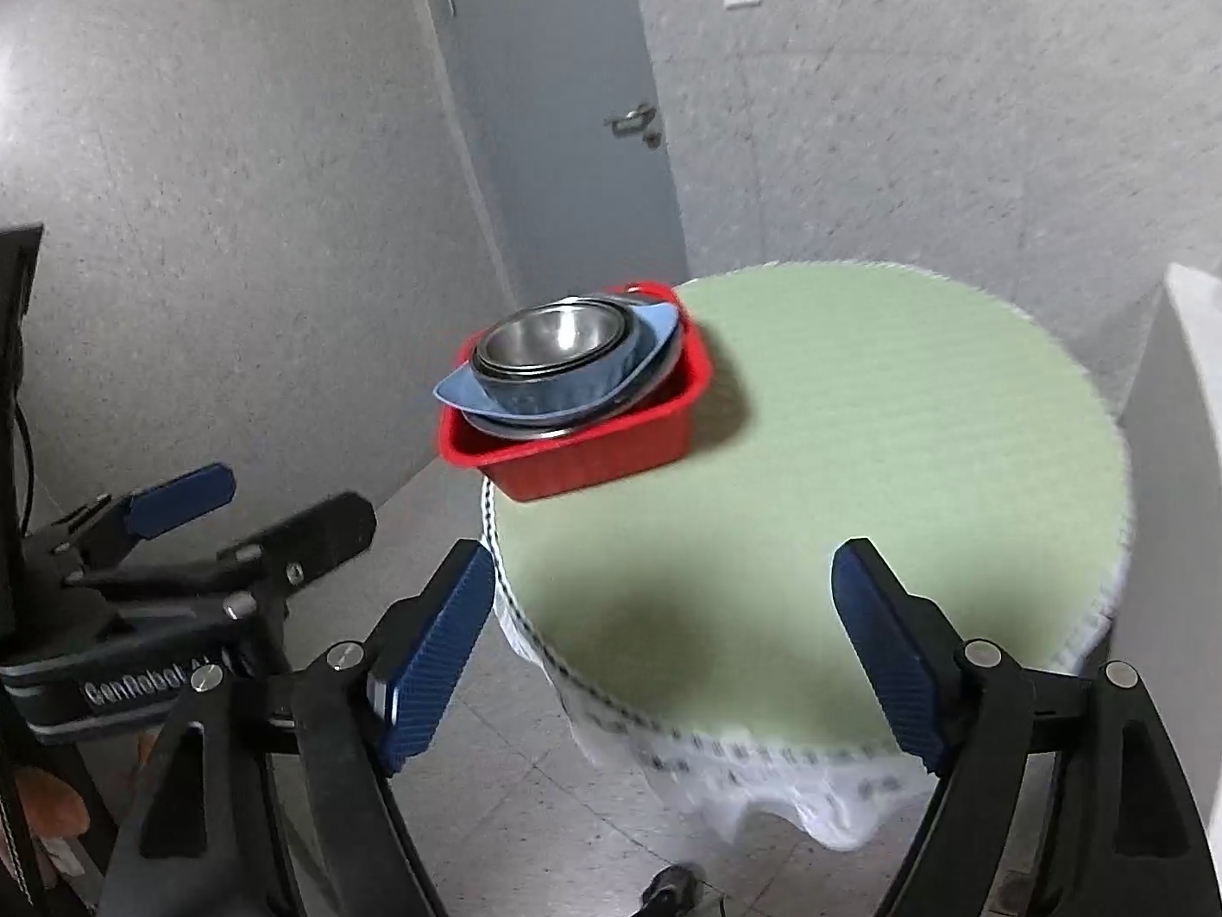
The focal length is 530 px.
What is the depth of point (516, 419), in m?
0.364
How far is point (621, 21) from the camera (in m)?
1.071
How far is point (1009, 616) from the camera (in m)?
0.258
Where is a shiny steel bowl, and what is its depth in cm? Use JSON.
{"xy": [543, 341], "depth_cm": 43.0}
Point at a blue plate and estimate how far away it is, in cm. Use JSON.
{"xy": [658, 321], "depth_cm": 43.1}
